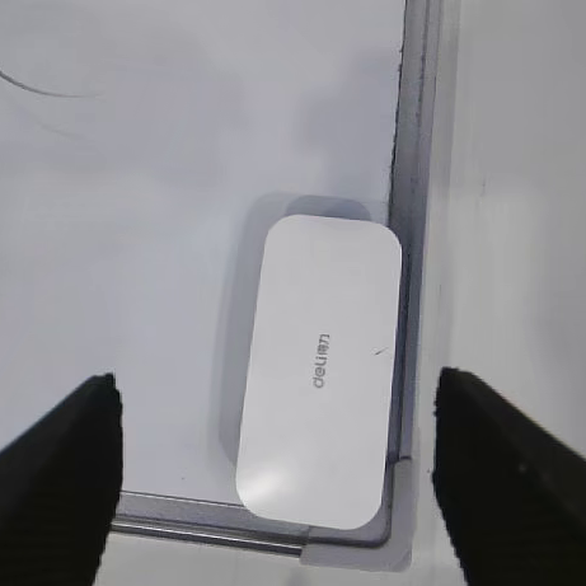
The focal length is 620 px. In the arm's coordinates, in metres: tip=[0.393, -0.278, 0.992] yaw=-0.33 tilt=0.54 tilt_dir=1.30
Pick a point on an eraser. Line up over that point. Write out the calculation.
Eraser: pixel (319, 371)
Spot straight below the gripper: (282, 380)
Offset right in the image ≈ 0.016 m
Offset up in the image ≈ 0.003 m
Image right, in the arm's axes = (cos(yaw), sin(yaw)) = (cos(-0.33), sin(-0.33)) = (0.946, -0.324)
Image up, in the arm's axes = (-sin(yaw), cos(yaw)) = (0.324, 0.946)
Move = offset right × image right + offset up × image up = 0.016 × (0.946, -0.324) + 0.003 × (0.324, 0.946) = (0.016, -0.002) m
New position = tip + move = (0.393, -0.278) + (0.016, -0.002) = (0.409, -0.280) m
Distance to move = √(0.016² + (-0.002)²) = 0.016 m
Already lined up (within 0.02 m)? 0.016 < 0.02, so yes
